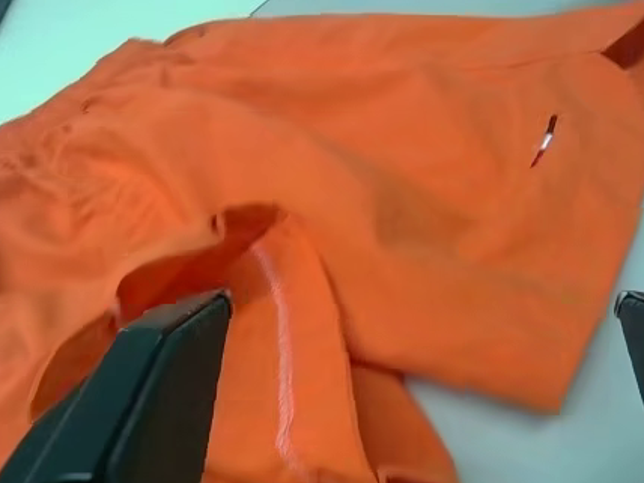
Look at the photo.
Which one is deeper in the image, the surface at <292, 98> or the surface at <577, 455>?
(1) the surface at <577, 455> (2) the surface at <292, 98>

(2)

Estimate how far from the lens the surface at <378, 437> is.
(1) 5 centimetres (2) 36 centimetres (3) 18 centimetres (4) 9 centimetres

(3)

Give the depth of the surface at <486, 220> relative to the camera.
(1) 25 centimetres (2) 14 centimetres

(1)

